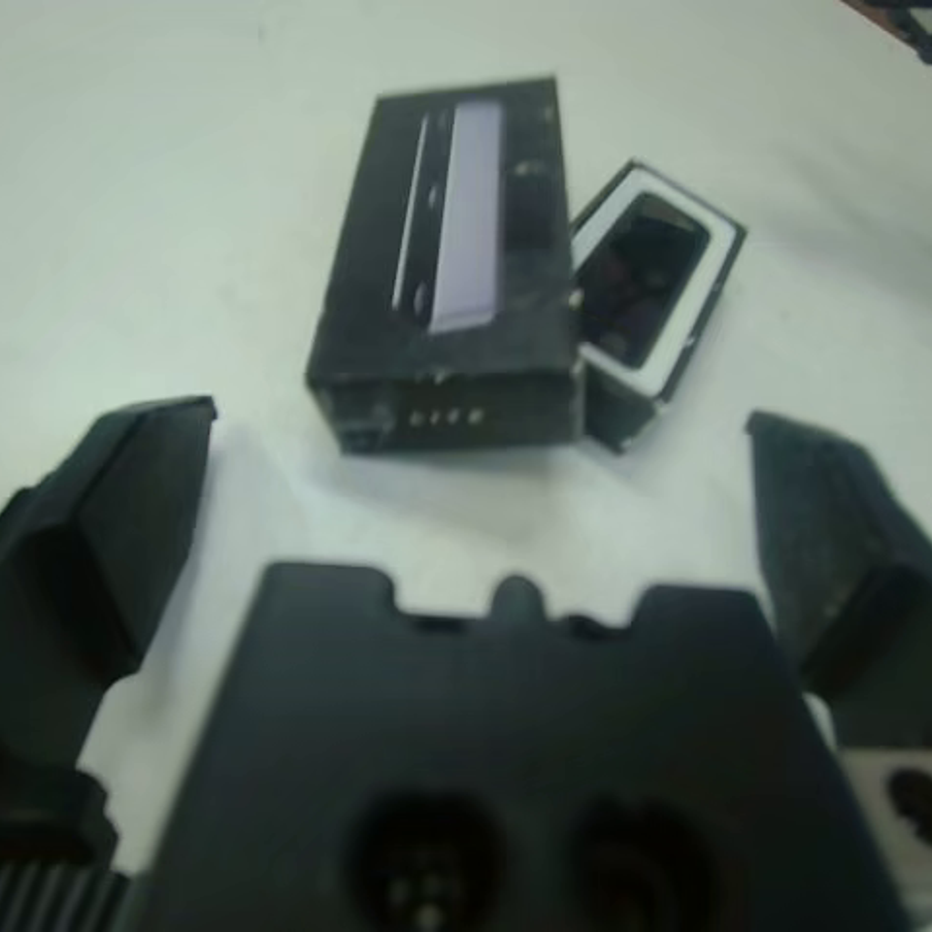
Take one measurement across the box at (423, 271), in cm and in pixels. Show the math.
Real size ≈ 5.2 cm
Opposite edges: (330, 280), (570, 259)
Size in pixels = √((570 − 330)² + (280 − 259)²) = 241 px
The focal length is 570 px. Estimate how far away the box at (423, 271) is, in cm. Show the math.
Distance from the camera = focal length × real size ÷ size in pixels = 570 × 5.2 ÷ 241 = 12.3 cm
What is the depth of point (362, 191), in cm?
14.5
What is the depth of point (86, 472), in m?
0.08
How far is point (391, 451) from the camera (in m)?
0.13
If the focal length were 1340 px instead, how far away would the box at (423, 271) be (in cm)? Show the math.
Distance from the camera = focal length × real size ÷ size in pixels = 1340 × 5.2 ÷ 241 = 28.9 cm
